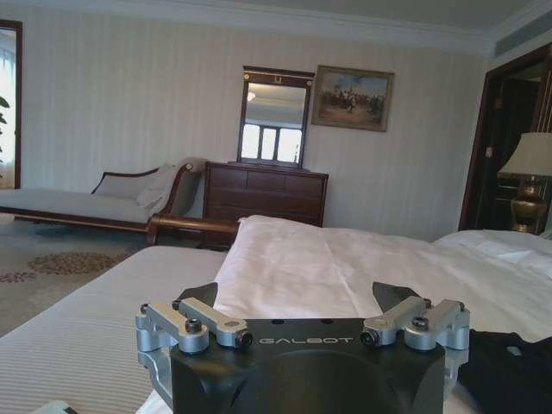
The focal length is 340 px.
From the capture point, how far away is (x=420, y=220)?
12.160 feet

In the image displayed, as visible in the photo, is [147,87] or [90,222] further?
[147,87]

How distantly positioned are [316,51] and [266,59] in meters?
0.531

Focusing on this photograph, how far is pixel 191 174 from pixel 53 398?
102.49 inches

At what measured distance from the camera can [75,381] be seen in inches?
25.73

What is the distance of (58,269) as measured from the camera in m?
2.391

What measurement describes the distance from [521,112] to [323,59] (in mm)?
2012

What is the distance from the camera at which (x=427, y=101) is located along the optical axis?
140.02 inches

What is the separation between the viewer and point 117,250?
296.7cm

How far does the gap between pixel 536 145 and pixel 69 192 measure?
4.090 m

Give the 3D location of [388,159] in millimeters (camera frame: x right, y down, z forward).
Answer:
(1188, -557, 3630)

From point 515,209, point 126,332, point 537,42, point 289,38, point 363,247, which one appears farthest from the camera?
point 289,38

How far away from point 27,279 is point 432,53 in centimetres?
404.1

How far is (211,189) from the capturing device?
10.458ft

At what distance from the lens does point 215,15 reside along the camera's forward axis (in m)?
3.449

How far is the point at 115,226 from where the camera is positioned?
296.9cm

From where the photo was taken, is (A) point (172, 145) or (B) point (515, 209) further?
(A) point (172, 145)

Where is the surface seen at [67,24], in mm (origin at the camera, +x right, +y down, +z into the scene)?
(-2141, -1910, 3455)

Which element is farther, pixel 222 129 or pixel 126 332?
pixel 222 129

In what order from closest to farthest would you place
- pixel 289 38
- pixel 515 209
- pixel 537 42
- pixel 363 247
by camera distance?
pixel 363 247 < pixel 515 209 < pixel 537 42 < pixel 289 38

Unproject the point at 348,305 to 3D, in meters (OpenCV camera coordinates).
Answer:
(0.144, 0.192, 0.689)

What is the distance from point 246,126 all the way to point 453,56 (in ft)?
7.426

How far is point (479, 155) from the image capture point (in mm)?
3475
